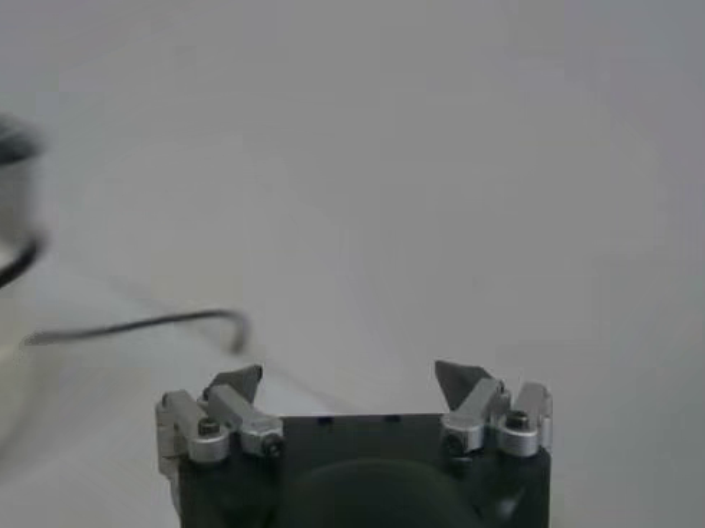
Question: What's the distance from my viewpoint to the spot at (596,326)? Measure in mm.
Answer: 385 mm

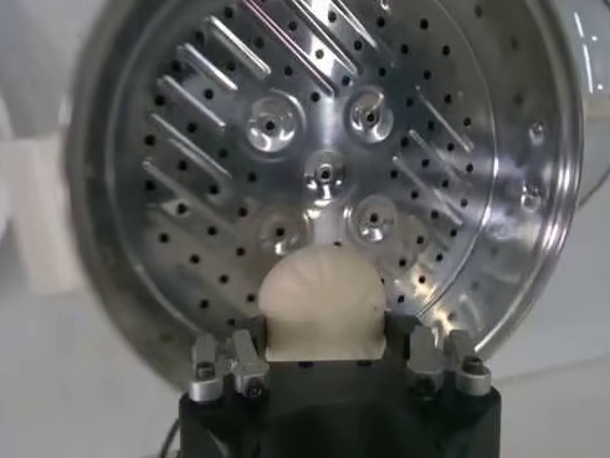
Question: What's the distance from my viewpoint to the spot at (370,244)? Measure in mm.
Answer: 311 mm

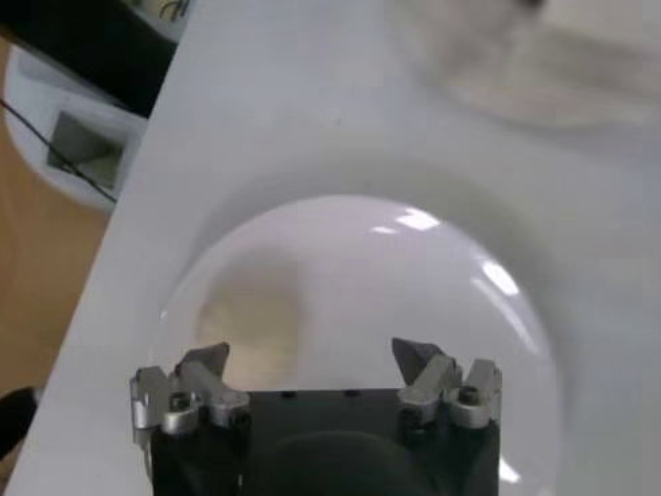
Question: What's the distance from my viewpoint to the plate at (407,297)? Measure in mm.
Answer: 362 mm

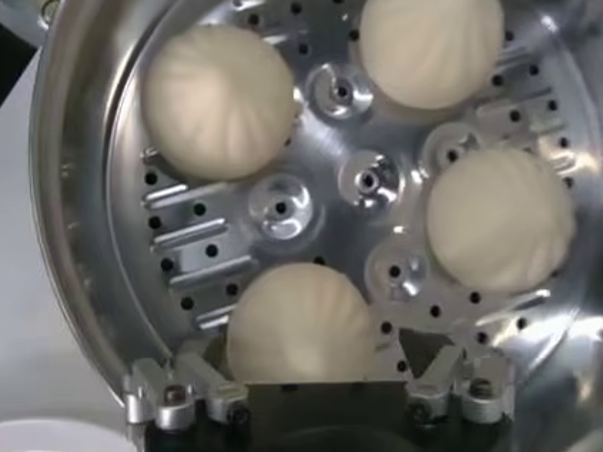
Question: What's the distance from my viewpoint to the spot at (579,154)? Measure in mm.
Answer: 266 mm

